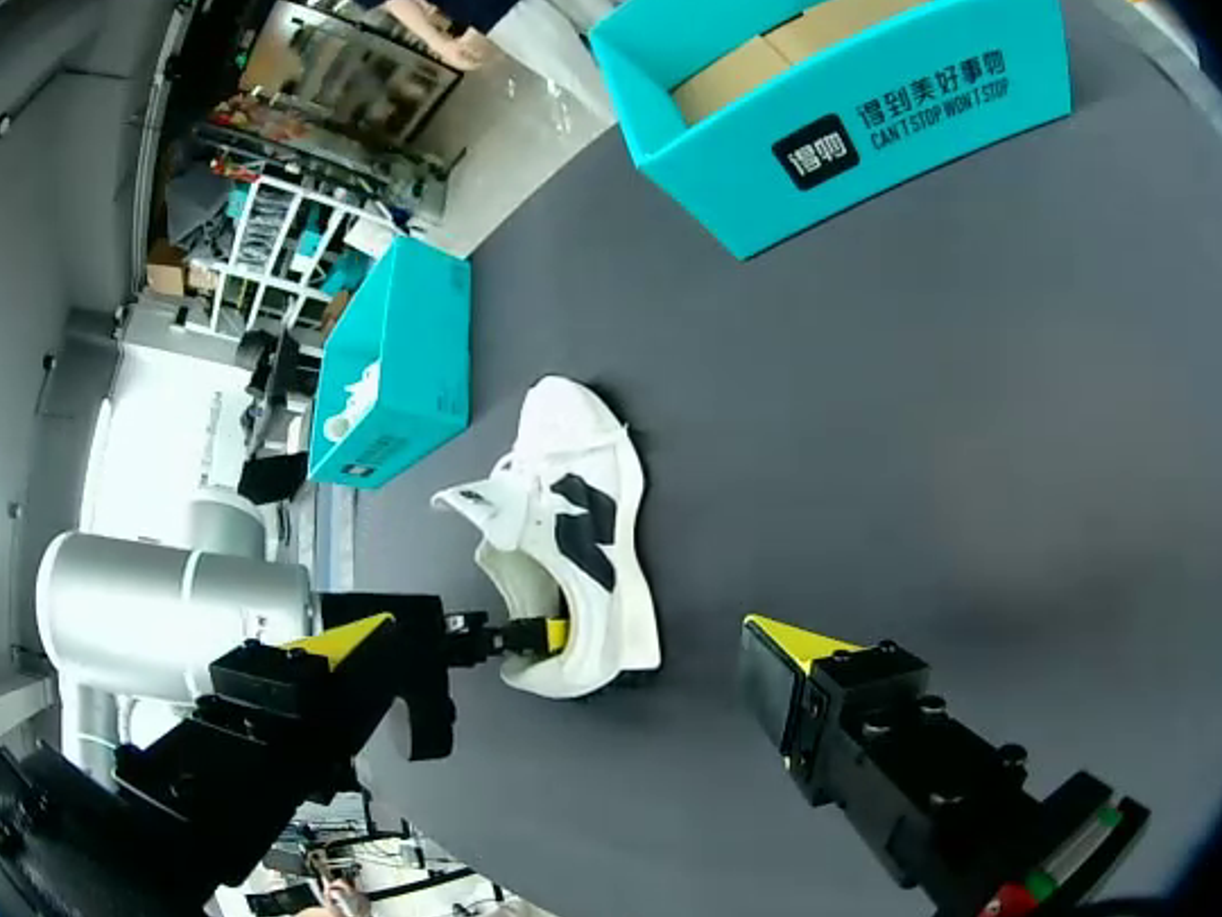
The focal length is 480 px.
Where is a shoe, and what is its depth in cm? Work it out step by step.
Pixel: (553, 515)
Edges: (484, 571), (637, 508)
Size in the image = √((637 − 484)² + (571 − 508)²) = 165 px
Real size ≈ 13.7 cm
Distance from the camera = focal length × real size / size in the image = 480 × 13.7 / 165 = 39.9 cm
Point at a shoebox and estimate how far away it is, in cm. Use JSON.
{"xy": [408, 322], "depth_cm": 61.7}
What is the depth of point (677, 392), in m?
0.398
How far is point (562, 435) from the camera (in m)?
0.410
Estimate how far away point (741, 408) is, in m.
0.351
